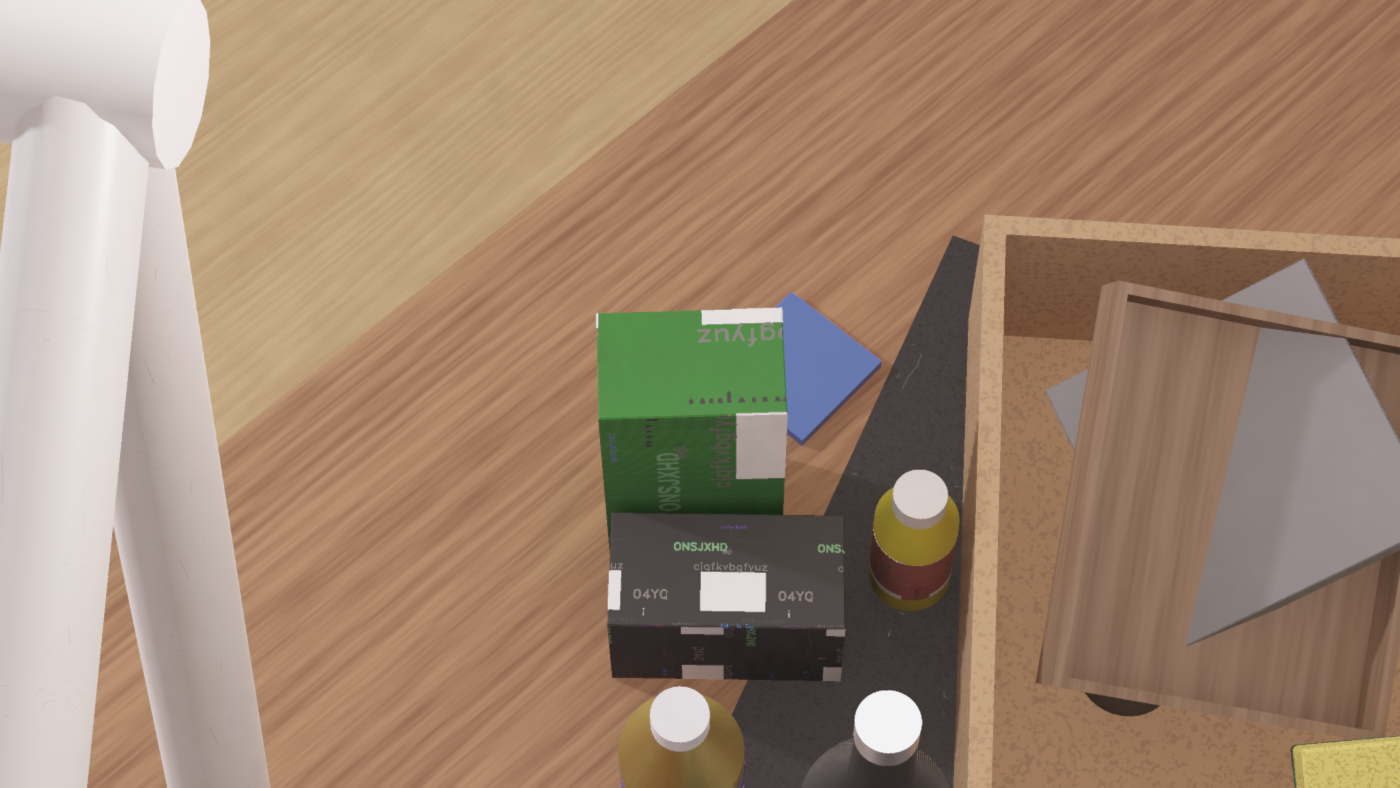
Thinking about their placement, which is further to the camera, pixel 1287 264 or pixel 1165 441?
pixel 1287 264

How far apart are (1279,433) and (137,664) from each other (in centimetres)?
65.7

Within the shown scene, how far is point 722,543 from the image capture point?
5.099 feet

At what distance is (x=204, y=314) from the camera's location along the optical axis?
2.64 m

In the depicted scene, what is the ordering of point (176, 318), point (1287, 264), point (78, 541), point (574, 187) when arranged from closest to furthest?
point (78, 541) → point (176, 318) → point (1287, 264) → point (574, 187)

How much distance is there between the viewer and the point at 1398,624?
1.49m

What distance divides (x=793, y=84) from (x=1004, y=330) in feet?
0.74

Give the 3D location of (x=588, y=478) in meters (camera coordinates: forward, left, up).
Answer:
(1.659, 0.066, -0.050)

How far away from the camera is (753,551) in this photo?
155.2cm

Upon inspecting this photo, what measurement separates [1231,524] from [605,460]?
0.34 m

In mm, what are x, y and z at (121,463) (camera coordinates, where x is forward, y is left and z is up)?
(1141, 236, -28)

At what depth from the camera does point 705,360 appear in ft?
4.90

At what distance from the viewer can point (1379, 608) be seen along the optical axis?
1509 millimetres

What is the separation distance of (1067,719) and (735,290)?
0.34 m

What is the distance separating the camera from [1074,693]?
5.211 feet

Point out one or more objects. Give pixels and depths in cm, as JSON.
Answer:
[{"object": "tray", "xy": [1165, 522], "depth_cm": 150.3}, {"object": "box", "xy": [726, 596], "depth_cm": 153.9}]

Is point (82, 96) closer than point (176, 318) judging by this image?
Yes

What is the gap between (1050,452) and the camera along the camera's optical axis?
5.449ft
